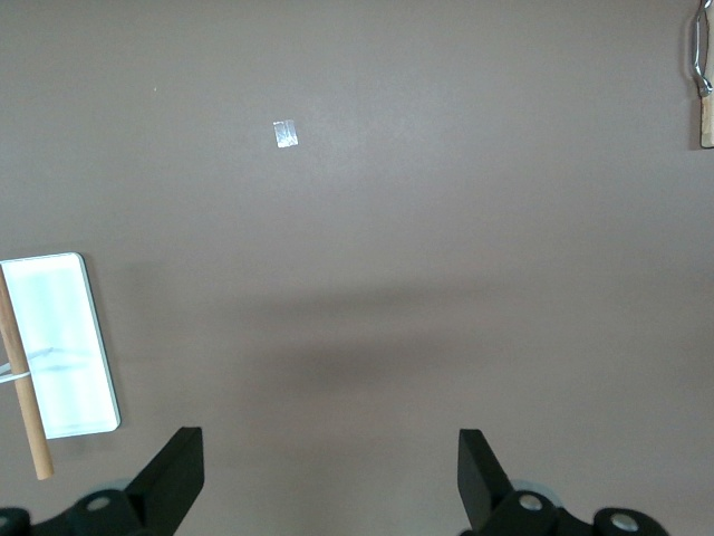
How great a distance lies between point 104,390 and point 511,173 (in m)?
0.60

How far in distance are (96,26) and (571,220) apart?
0.62m

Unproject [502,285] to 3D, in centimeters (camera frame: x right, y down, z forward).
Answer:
(18.4, 1.6, 55.9)

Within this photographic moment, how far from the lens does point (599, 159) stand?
1.748ft

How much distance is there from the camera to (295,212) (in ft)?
1.77

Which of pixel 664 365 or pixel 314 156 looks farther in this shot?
pixel 664 365

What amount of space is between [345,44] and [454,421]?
502 millimetres

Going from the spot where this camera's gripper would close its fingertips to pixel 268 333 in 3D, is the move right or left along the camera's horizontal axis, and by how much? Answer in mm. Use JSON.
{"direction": "left", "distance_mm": 110}

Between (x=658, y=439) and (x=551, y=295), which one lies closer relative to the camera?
(x=551, y=295)

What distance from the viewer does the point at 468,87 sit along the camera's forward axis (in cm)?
51.7

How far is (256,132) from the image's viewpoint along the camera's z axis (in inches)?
20.55

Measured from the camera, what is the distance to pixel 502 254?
0.55m

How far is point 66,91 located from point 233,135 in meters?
0.20

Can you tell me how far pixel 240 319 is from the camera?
22.12 inches

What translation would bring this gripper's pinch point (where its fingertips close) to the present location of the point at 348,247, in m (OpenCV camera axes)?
(-0.004, -0.094, 0.383)

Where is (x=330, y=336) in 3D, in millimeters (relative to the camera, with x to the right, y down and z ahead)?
(-39, 84, 567)

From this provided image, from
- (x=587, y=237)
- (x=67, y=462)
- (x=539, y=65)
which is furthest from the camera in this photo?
(x=67, y=462)

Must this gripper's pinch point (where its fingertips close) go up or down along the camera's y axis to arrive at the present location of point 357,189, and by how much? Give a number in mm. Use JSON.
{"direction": "up", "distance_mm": 165}

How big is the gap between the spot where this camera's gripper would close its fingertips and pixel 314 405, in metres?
0.44

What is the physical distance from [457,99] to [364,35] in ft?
0.44

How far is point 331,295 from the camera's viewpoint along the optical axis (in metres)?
0.56

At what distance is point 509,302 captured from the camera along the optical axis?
56.3cm

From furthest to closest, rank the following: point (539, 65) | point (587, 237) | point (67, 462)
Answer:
point (67, 462) → point (587, 237) → point (539, 65)

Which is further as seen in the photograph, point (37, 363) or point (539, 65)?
point (37, 363)

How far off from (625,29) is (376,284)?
424mm

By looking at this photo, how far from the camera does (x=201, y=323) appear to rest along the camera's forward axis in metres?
0.56

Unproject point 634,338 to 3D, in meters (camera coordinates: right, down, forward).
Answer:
(0.366, 0.088, 0.574)
